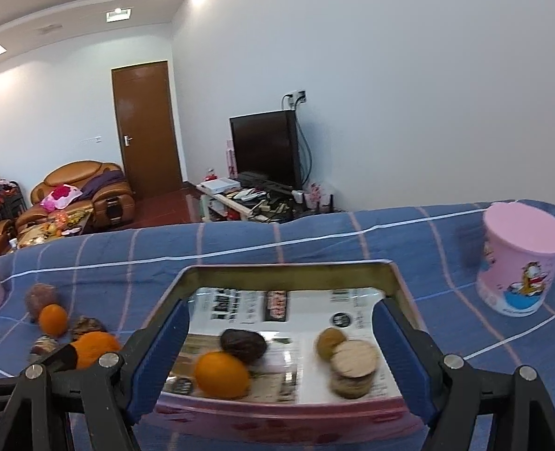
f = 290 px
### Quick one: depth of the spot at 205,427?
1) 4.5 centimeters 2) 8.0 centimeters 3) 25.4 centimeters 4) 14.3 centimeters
4) 14.3 centimeters

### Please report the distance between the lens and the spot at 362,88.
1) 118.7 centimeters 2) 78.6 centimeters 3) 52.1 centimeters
1) 118.7 centimeters

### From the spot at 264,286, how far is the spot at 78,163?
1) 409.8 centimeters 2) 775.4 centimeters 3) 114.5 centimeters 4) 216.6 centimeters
1) 409.8 centimeters

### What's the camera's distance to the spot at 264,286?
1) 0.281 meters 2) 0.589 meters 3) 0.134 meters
1) 0.281 meters

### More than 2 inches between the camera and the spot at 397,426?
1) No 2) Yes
2) Yes

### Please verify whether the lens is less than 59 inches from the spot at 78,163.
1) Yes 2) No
2) No

